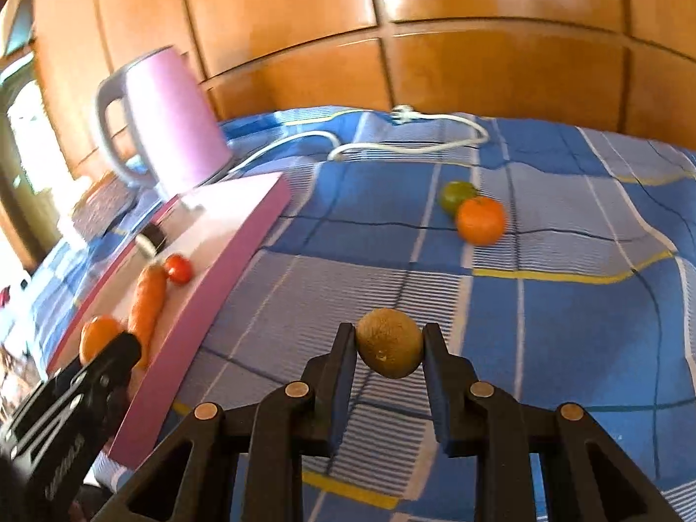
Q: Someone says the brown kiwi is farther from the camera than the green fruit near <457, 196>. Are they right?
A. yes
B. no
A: B. no
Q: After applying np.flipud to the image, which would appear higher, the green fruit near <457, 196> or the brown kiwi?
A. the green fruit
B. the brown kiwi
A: B. the brown kiwi
